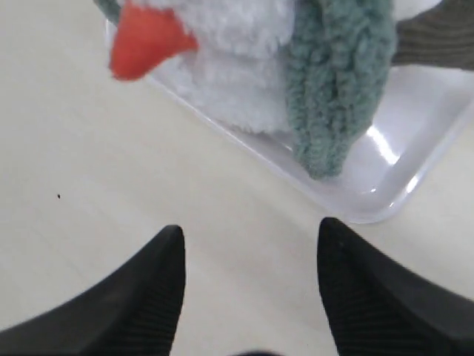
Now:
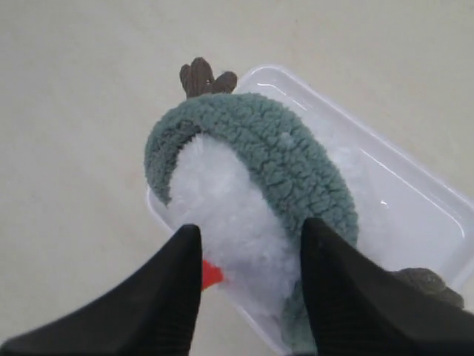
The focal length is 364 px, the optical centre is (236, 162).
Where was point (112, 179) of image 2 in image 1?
[68, 35]
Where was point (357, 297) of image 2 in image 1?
on the gripper
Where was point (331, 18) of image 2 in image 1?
out of view
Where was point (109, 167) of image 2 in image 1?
[60, 21]
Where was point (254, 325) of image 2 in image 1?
[263, 167]
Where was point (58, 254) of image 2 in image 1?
[32, 133]
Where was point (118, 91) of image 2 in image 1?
out of view
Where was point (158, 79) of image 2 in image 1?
out of view
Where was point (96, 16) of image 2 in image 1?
out of view
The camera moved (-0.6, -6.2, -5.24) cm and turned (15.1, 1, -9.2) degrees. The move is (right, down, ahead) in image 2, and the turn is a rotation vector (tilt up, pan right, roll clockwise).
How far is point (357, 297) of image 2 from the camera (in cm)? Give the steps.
Same point in image 1: it moves with the camera, so can't triangulate
Depth by eye ≈ 7.1 cm
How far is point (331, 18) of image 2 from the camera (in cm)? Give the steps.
Same point in image 1: out of view, so can't triangulate
Depth by eye ≈ 37.0 cm
